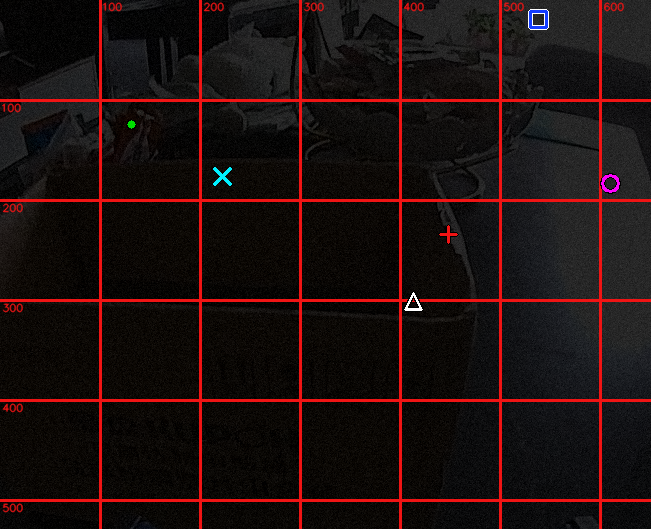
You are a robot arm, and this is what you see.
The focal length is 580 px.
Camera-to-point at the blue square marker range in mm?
roughly 3299 millimetres
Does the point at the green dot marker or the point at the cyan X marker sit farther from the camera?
the point at the green dot marker
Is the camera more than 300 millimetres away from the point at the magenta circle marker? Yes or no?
yes
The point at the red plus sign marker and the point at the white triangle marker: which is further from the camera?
the point at the white triangle marker
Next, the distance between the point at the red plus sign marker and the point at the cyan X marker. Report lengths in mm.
roughly 141 millimetres
